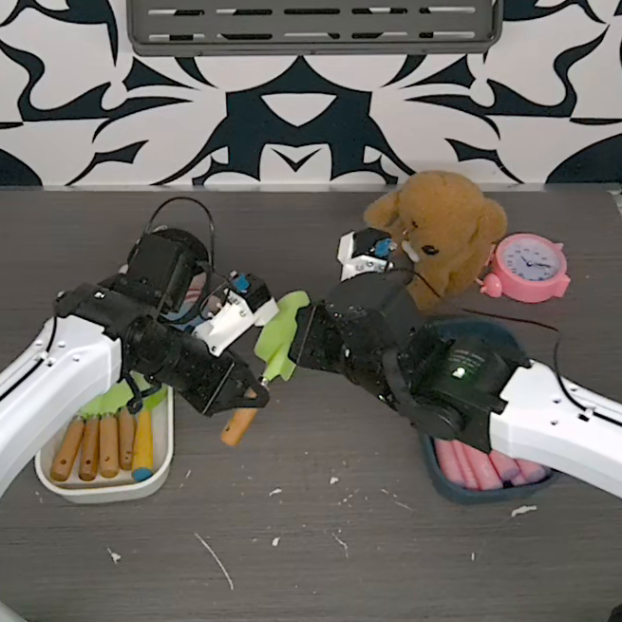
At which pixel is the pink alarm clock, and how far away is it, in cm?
(523, 267), 110.1 cm
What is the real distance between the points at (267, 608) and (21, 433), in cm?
45.2
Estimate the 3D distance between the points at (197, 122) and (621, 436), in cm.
83.2
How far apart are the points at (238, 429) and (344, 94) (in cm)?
58.9
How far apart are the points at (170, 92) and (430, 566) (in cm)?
76.9
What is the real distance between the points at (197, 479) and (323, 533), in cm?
16.9
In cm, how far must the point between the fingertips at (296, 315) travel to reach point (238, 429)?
14.6
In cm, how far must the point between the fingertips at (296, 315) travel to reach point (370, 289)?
22.0
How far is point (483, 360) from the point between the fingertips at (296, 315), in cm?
26.8
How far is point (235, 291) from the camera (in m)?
0.759
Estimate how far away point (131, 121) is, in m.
1.160
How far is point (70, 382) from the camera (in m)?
0.543
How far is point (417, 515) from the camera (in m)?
0.890
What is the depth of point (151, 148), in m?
1.203
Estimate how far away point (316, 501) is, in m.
0.894
